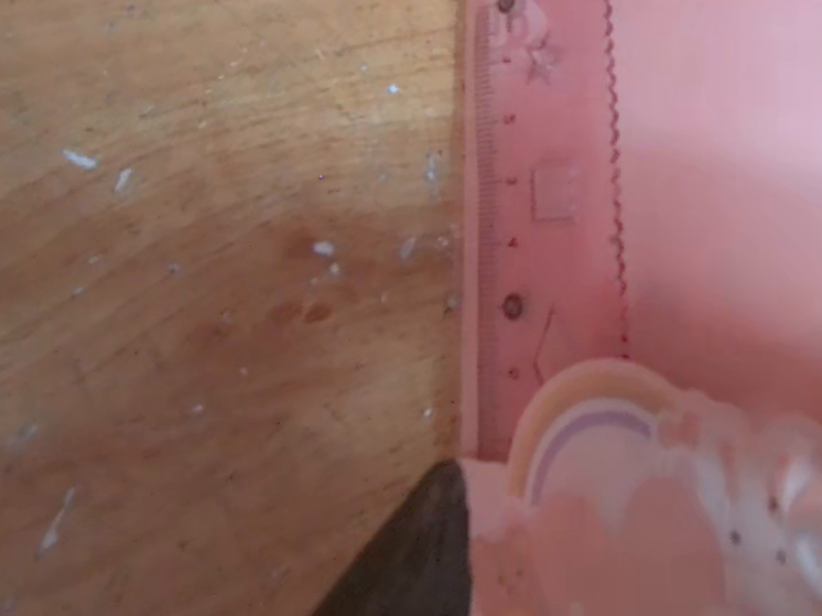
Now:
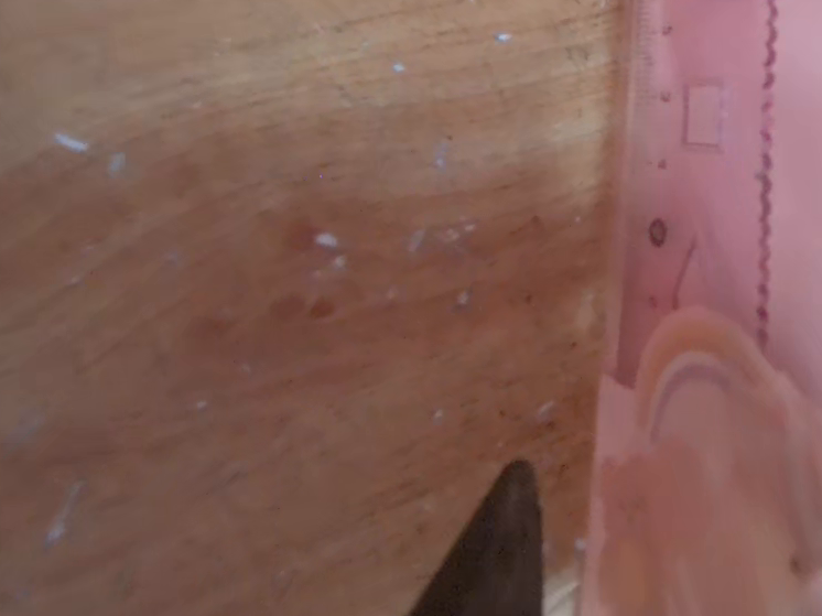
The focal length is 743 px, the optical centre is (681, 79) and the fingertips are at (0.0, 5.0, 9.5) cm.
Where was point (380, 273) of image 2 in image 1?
[374, 279]
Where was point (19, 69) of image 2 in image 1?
[33, 92]
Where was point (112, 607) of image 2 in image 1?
[102, 614]
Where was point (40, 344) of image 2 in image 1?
[41, 353]
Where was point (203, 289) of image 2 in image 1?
[204, 297]
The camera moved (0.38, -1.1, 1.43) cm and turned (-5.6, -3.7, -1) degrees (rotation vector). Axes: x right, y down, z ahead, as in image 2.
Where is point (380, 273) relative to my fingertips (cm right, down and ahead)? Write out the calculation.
Same point in image 1: (374, 279)
Lens distortion: small
Without the rotation = (374, 279) rotated by (5.6, 3.7, 1) degrees = (432, 194)
Disparity in y = 194 - 273 = -79 px
Pixels from centre = 194 - 79 = 115 px
Depth = (focal length * move down - pixels from centre * move ahead) / disparity = (743 * (-1.1) - 115 * 1.43) / (-79) = (-817.3 - 164.45) / (-79) = -981.75 / (-79) = 12.4 cm
Right of the camera ≈ -5.0 cm
Down from the camera ≈ 3.0 cm
From the fingertips = (right, down, depth) - fingertips = (-5.0, 3.0, 12.4) - (0.0, 5.0, 9.5) = (-5.0, -2.0, 2.9) cm
If I closed now, would that point be between the fingertips? no
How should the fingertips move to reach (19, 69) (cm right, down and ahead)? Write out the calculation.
Same point in image 1: (33, 92)
Lens distortion: small
Without the rotation = (33, 92) rotated by (5.6, 3.7, 1) degrees = (111, 10)
Disparity in x = 111 - 19 = 92 px
Pixels from centre = 111 - 681 = -570 px
Depth = (focal length * move right - pixels from centre * move ahead) / disparity = (743 * 0.38 - (-570) * 1.43) / 92 = (282.34 - (-815.1)) / 92 = 1097.44 / 92 = 11.9 cm
Right of the camera = (x - centre x) * depth / focal length = (19 - 681) * 11.9 / 743 = -10.6 cm
Down from the camera = (y - centre y) * depth / focal length = (69 - 79) * 11.9 / 743 = -0.2 cm
From the fingertips = (right, down, depth) - fingertips = (-10.6, -0.2, 11.9) - (0.0, 5.0, 9.5) = (-10.6, -5.2, 2.4) cm
If I closed now, would that point be between the fingertips? no
